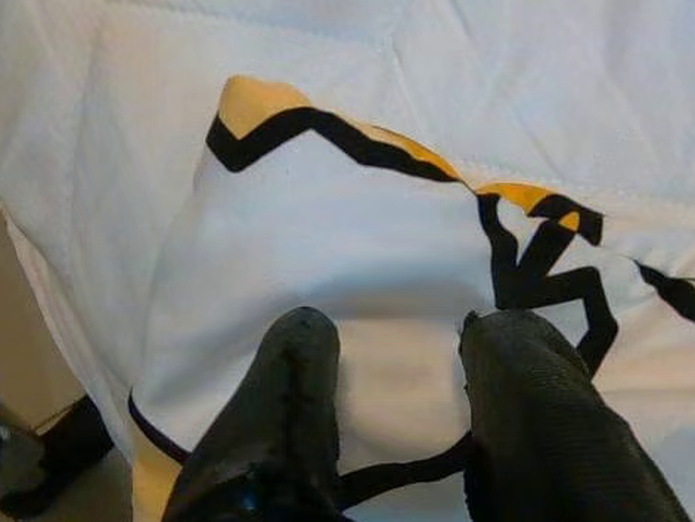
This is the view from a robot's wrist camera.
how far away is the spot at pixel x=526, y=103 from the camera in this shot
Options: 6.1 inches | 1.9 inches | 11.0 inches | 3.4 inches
6.1 inches
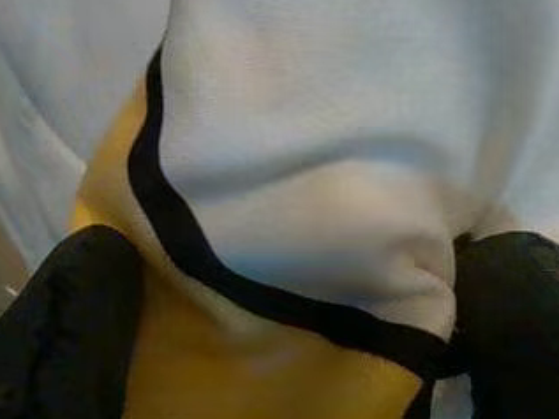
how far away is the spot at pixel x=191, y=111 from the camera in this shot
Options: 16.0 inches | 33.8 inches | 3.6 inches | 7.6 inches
3.6 inches
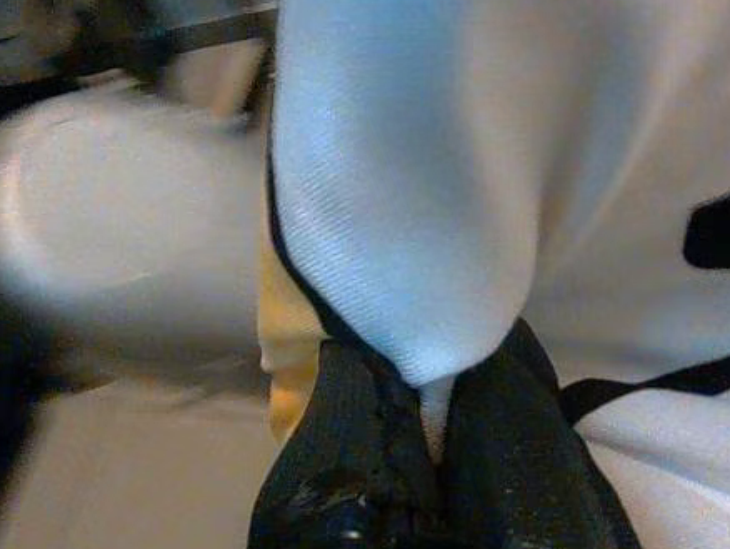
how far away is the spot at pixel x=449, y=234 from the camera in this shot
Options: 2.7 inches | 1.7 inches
2.7 inches
